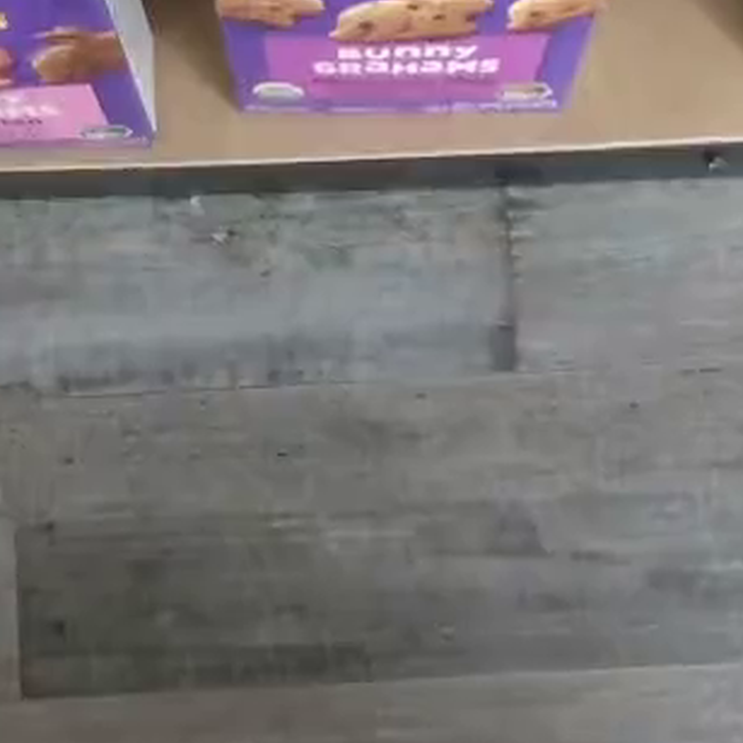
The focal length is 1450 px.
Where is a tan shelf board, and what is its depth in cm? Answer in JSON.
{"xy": [674, 75], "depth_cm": 62.3}
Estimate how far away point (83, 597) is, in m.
0.685
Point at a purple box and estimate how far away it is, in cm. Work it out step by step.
Pixel: (437, 32)
Edge pixels: (225, 31), (589, 31)
Size in pixels = 589 - 225 = 364 px
Real size ≈ 13.4 cm
Distance from the camera = focal length × real size / size in pixels = 1450 × 13.4 / 364 = 53.4 cm
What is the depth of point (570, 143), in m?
0.626
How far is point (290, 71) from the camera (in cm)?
57.5
